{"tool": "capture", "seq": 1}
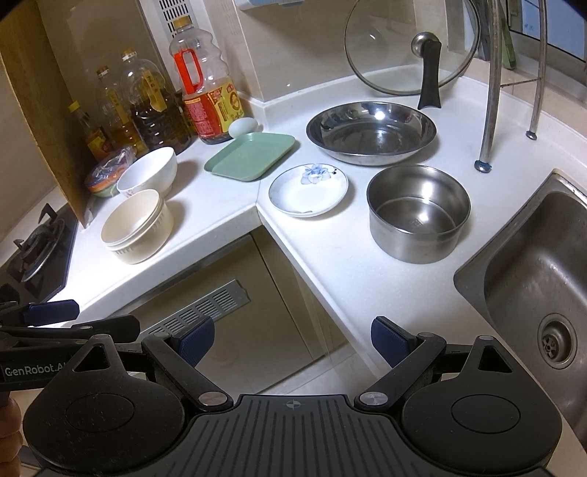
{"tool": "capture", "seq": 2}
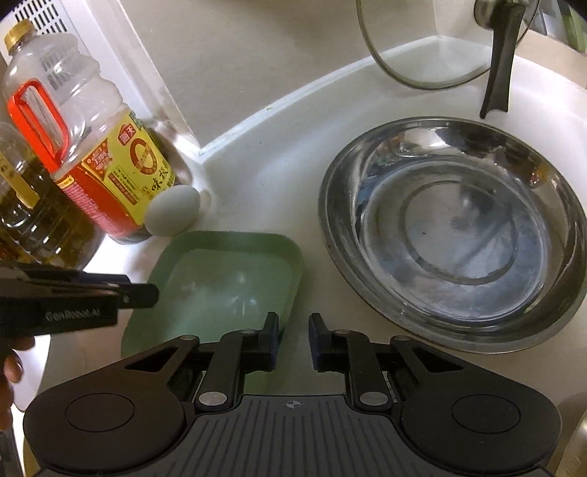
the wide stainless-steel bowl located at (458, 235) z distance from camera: 17 cm
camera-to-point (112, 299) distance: 14 cm
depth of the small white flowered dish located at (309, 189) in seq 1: 37 cm
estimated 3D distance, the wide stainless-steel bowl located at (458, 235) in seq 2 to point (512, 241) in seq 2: 5 cm
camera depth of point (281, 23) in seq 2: 19 cm
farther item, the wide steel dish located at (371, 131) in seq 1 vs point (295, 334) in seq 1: point (295, 334) in seq 1
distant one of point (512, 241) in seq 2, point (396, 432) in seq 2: point (512, 241) in seq 2
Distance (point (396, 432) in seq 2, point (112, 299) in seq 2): 16 cm
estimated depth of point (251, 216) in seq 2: 25 cm
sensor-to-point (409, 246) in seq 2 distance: 18 cm
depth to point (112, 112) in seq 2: 20 cm
